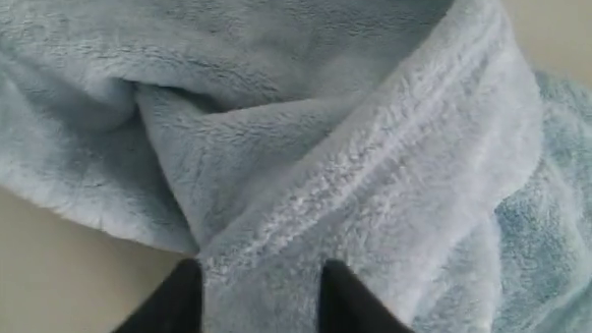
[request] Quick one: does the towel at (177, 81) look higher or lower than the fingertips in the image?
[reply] higher
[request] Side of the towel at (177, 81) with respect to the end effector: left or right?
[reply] left
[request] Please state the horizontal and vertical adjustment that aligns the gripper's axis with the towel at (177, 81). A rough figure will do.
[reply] left by 4 centimeters; up by 3 centimeters
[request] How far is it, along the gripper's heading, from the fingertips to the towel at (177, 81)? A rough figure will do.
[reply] 13 centimeters
